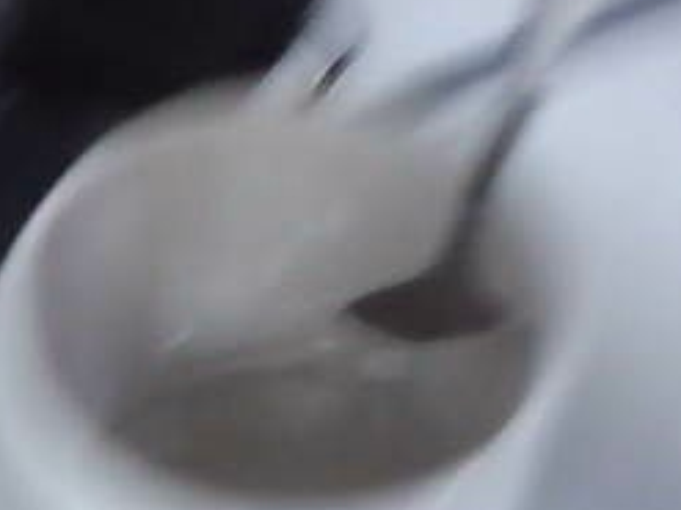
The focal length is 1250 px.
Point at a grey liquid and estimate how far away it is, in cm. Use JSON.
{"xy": [326, 420], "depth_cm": 24.5}
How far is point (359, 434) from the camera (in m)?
0.244
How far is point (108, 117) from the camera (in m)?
0.368
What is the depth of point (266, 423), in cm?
24.6
